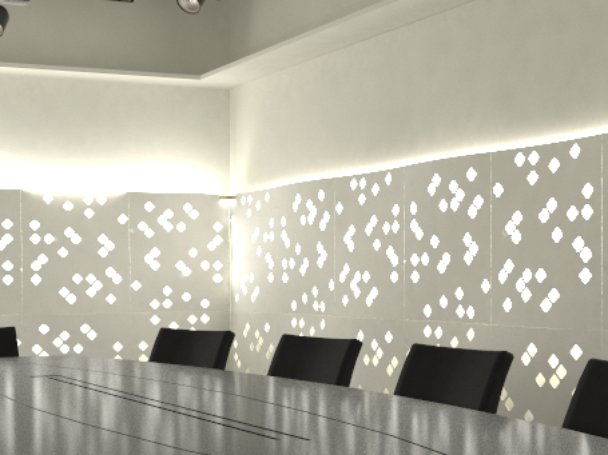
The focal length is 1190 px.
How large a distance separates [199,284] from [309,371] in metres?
2.92

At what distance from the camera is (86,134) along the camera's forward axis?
6427 millimetres

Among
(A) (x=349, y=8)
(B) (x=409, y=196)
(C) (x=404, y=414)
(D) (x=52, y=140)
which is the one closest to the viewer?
(C) (x=404, y=414)

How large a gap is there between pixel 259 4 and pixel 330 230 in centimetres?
154

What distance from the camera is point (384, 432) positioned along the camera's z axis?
2.16 meters

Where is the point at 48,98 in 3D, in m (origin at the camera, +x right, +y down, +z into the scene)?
(-1.37, -0.69, 6.34)

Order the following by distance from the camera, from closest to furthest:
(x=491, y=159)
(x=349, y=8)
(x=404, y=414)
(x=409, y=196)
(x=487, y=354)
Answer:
(x=404, y=414), (x=487, y=354), (x=491, y=159), (x=409, y=196), (x=349, y=8)

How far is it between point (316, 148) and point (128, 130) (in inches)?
47.5

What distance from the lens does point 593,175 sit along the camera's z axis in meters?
4.06

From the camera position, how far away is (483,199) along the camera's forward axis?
459cm

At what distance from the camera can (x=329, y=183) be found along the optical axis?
564cm

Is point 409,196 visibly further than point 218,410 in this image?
Yes

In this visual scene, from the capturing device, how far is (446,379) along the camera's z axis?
3138 millimetres

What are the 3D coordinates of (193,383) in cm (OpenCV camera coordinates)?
(-30, 42, 317)

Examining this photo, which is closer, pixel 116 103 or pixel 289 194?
pixel 289 194

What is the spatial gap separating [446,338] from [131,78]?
2.52 metres

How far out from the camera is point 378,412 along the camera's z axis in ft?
8.13

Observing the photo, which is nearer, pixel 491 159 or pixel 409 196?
pixel 491 159

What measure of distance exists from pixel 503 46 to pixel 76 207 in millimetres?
2609

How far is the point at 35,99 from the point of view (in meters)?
6.30

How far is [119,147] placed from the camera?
21.4 ft

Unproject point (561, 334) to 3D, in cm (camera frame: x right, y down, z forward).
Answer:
(89, 37, 415)

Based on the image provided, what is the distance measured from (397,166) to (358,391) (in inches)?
95.6
